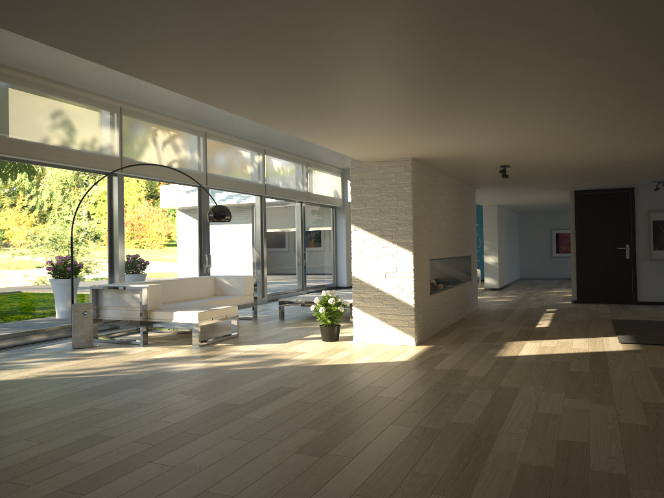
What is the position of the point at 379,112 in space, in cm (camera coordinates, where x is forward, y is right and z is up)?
(395, 32, 89)

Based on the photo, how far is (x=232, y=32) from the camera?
2.45 metres

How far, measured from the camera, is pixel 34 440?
3.15 metres

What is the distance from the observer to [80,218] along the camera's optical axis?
7.24 m

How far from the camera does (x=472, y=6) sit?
223 centimetres

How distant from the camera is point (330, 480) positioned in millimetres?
2530

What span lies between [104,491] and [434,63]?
2.52 meters

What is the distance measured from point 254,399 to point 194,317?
2.40m

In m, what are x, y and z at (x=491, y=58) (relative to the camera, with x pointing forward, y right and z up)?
(2.85, 0.79, 0.91)

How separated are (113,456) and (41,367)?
2771mm

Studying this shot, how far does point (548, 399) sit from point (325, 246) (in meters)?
10.5

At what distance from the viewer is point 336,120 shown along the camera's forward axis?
4170 mm

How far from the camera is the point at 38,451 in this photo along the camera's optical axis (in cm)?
297

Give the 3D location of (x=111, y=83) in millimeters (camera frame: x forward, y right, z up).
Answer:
(6902, -2643, 1892)

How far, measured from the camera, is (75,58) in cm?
597

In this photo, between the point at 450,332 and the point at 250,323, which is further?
the point at 250,323

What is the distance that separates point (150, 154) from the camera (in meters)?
8.20

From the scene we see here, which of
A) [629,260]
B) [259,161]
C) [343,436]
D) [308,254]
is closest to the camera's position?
[343,436]

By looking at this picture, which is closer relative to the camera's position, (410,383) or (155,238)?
(410,383)

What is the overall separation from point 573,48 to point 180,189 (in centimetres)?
708

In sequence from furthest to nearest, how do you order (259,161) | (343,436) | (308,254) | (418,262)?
(308,254) → (259,161) → (418,262) → (343,436)

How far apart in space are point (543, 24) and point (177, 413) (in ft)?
9.81

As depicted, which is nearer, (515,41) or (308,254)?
(515,41)
